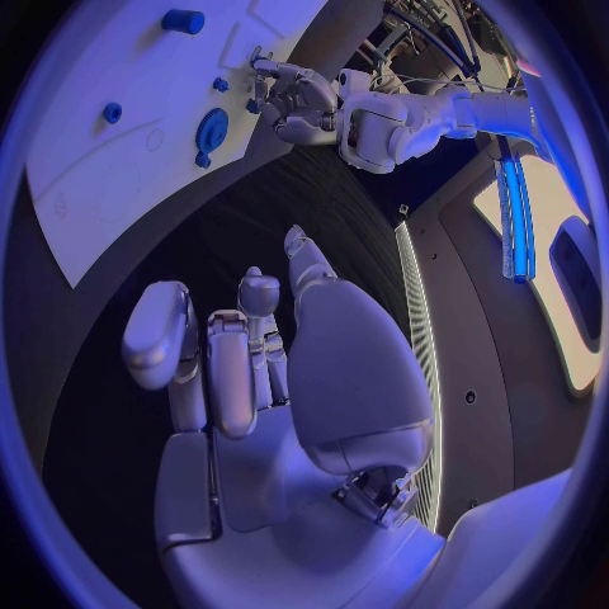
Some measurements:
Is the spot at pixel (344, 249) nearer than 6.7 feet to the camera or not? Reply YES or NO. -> YES
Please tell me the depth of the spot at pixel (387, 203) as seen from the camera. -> 8.5 feet
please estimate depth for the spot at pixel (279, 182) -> 3.7 feet
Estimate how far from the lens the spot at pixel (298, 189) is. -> 4.1 feet
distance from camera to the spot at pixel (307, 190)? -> 4.3 feet
